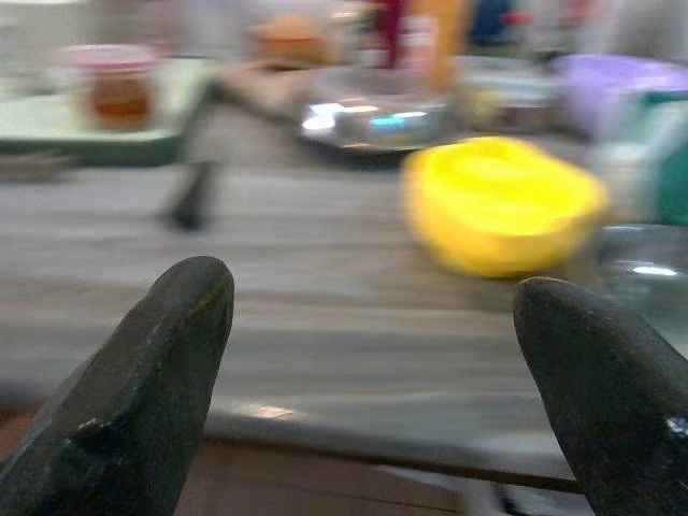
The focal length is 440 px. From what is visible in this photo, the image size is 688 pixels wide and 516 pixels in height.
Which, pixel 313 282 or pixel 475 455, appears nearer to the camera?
pixel 475 455

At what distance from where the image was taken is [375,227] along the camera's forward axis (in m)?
0.313

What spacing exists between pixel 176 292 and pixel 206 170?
300mm

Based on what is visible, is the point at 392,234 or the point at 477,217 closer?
the point at 477,217

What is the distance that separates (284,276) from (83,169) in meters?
0.229

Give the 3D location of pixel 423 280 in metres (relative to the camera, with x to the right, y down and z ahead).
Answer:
(0.044, 0.014, 0.265)

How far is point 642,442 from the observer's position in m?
0.063

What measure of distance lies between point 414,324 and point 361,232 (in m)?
0.094

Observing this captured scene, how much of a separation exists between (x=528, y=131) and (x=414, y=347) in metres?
0.406

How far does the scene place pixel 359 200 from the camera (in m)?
0.349

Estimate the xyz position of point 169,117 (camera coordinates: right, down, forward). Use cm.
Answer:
(-17.2, -13.4, 42.0)

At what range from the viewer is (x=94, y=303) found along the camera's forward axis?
23.1 centimetres

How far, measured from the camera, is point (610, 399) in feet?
0.229

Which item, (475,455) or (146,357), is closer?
(146,357)

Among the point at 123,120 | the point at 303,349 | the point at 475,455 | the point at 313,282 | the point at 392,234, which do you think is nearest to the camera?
the point at 475,455

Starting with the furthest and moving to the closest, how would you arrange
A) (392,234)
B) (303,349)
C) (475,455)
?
(392,234), (303,349), (475,455)

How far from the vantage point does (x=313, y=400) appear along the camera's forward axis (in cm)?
19.0

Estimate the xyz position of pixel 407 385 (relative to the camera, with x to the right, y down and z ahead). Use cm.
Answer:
(2.7, 5.8, 20.0)

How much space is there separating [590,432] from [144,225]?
0.954 ft

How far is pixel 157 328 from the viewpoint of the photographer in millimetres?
69

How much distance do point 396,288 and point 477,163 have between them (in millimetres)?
119

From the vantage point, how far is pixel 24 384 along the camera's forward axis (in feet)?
0.628

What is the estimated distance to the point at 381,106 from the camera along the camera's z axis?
39.0 centimetres
